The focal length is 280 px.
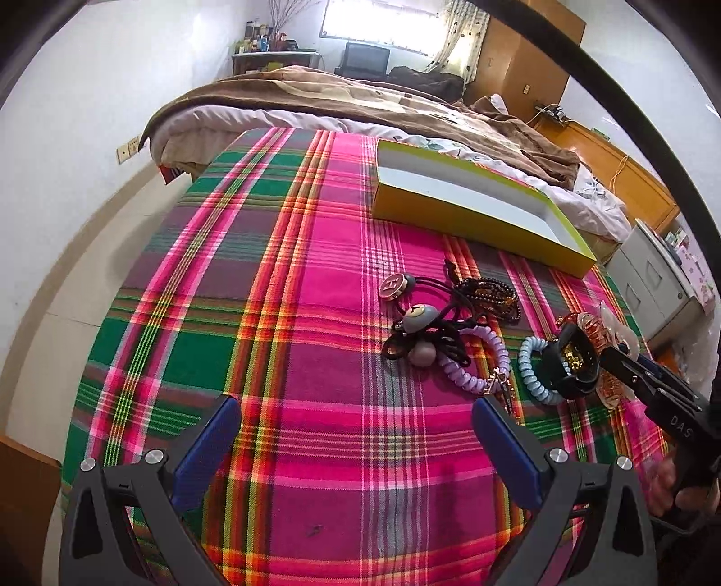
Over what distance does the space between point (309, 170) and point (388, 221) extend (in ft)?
0.391

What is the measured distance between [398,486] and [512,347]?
0.125 metres

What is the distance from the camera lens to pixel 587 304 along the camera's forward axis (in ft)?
0.773

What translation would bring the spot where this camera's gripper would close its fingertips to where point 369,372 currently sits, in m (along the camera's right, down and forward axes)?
(0.007, -0.005, 0.014)

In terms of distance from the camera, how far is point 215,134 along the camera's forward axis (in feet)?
1.768

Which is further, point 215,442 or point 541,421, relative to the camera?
point 541,421

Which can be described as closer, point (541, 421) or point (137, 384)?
point (137, 384)

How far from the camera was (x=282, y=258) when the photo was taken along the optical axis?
18.4 centimetres

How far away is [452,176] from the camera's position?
12.80 inches

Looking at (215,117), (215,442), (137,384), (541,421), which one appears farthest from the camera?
(215,117)

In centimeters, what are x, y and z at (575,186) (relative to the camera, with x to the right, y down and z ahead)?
(104.6, -61.7, 91.4)

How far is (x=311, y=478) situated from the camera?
0.348 ft

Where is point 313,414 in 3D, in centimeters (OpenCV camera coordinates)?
(-2.1, 4.7, 12.5)

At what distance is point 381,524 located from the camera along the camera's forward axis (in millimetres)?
97

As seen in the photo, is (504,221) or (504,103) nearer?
(504,221)

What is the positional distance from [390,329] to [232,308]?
0.311 ft

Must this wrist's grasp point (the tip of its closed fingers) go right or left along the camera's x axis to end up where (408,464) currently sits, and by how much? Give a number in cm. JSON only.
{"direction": "right", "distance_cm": 2.5}

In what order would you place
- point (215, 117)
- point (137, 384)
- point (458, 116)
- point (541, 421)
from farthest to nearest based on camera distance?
1. point (458, 116)
2. point (215, 117)
3. point (541, 421)
4. point (137, 384)

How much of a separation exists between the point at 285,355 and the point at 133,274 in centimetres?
13.4

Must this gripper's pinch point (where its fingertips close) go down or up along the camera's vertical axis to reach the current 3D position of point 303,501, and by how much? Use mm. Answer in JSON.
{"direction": "down", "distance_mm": 45}

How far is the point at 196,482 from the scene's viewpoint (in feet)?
0.208

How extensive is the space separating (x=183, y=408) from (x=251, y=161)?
285mm

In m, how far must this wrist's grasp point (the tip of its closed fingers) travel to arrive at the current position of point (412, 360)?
0.036

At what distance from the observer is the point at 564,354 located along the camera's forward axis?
173mm

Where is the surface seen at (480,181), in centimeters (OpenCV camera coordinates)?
(17.1, -18.6, 32.7)

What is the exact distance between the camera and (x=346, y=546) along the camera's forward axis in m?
0.089

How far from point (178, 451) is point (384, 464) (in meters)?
0.089
